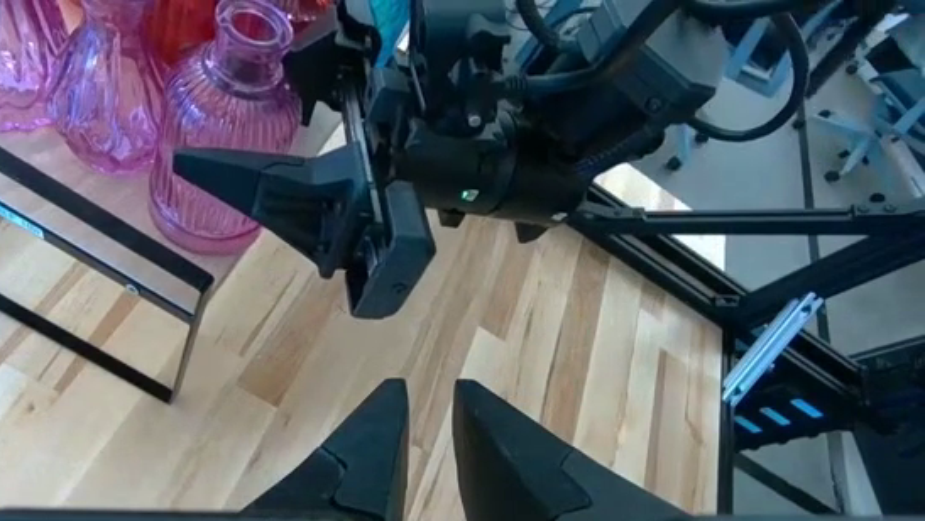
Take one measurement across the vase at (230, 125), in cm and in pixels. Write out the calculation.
Actual size ≈ 5.6 cm
Edge pixels: (164, 115), (292, 136)
Apparent size = sqrt((292 - 164)^2 + (136 - 115)^2) = 130 px
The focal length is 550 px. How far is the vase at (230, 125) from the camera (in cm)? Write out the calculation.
Depth = focal length * actual size / apparent size = 550 * 5.6 / 130 = 23.7 cm
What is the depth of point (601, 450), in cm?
54.2
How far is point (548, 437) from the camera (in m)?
0.079
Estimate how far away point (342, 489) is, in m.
0.063
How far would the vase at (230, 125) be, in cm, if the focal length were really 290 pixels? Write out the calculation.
Depth = focal length * actual size / apparent size = 290 * 5.6 / 130 = 12.5 cm
